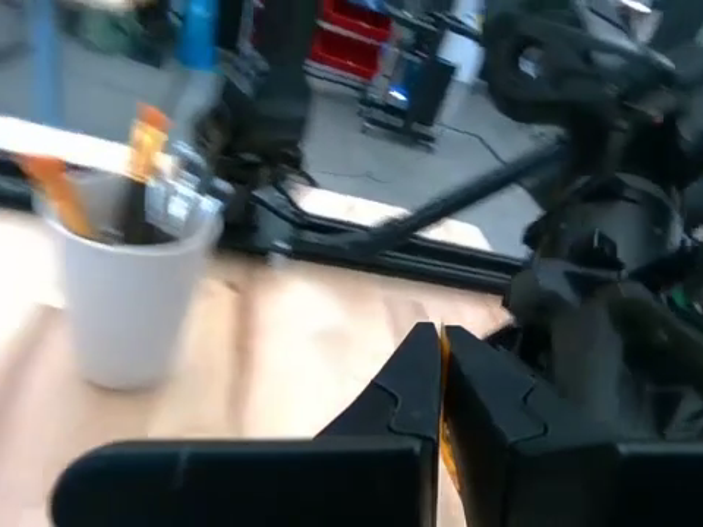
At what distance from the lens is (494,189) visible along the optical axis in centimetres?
48.5

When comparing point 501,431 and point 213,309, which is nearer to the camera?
point 501,431

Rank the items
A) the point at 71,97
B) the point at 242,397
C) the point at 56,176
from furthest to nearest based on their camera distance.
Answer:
the point at 71,97, the point at 242,397, the point at 56,176

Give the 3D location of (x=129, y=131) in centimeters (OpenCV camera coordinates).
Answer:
(-115.3, -69.3, 259.8)

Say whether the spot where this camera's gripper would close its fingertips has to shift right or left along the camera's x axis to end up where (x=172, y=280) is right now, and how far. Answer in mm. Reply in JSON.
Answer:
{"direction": "left", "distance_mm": 122}

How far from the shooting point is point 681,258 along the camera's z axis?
132 millimetres

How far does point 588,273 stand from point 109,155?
0.554 metres

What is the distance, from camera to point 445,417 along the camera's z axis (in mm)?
90

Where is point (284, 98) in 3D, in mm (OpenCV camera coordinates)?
(-55, -140, 410)

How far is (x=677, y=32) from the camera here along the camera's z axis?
1.320 feet

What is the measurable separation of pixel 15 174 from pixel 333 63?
3.818m

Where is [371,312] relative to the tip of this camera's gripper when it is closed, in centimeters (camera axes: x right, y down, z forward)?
(-0.1, 2.8, 35.9)

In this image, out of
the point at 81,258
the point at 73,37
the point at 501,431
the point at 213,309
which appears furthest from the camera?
the point at 73,37

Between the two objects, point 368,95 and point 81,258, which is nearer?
point 81,258

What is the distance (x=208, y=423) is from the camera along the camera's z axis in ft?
1.042

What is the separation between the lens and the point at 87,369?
1.015 ft

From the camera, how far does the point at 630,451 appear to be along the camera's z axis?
3.3 centimetres

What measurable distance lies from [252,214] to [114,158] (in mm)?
195

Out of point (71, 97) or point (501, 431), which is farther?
point (71, 97)

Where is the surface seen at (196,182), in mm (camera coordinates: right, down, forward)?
(-97, -52, 312)

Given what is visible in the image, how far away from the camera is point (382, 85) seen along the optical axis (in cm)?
387.9

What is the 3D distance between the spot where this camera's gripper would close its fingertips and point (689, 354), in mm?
73

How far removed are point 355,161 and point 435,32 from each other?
1329 millimetres

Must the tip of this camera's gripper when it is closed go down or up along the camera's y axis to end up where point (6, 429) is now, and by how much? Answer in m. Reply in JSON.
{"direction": "down", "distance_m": 0.073}

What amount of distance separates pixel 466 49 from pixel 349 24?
3.121 ft

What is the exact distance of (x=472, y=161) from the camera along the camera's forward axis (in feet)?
13.367

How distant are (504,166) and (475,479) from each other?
1.493 ft
